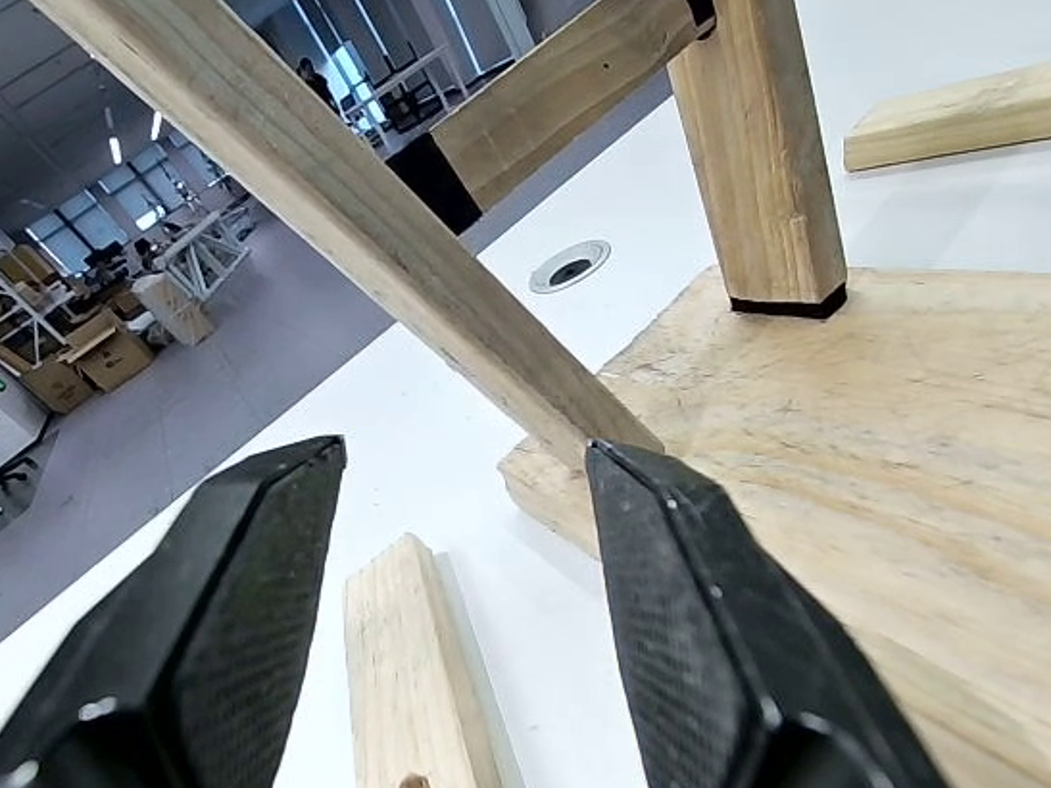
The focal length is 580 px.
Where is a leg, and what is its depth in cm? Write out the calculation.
Pixel: (414, 704)
Endpoints: (351, 725), (476, 691)
Size in pixels = √((476 − 351)² + (725 − 691)²) = 130 px
Physical size ≈ 3.8 cm
Depth = focal length × physical size / size in pixels = 580 × 3.8 / 130 = 17.0 cm
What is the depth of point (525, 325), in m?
0.151
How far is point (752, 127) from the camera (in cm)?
18.0
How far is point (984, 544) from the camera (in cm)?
12.2
